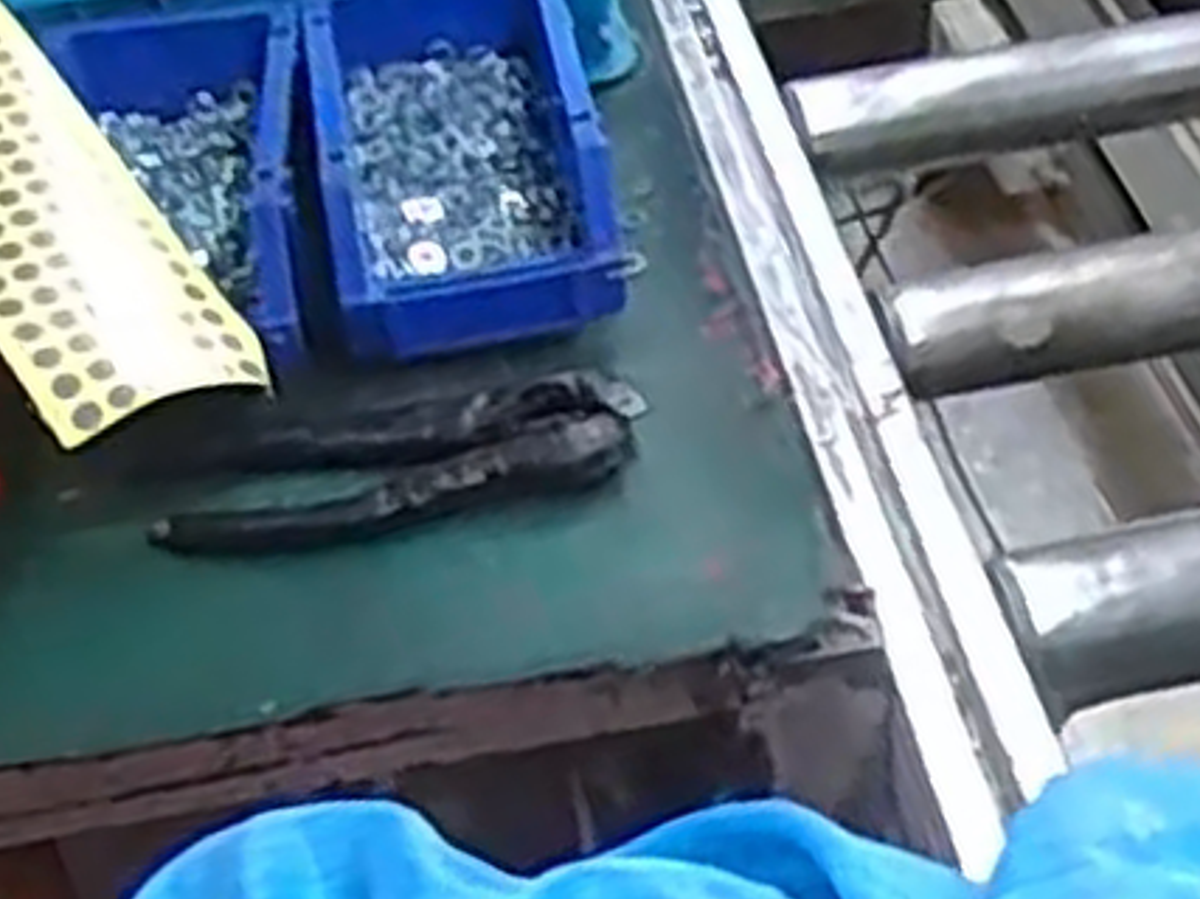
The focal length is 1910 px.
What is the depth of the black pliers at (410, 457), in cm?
63.0
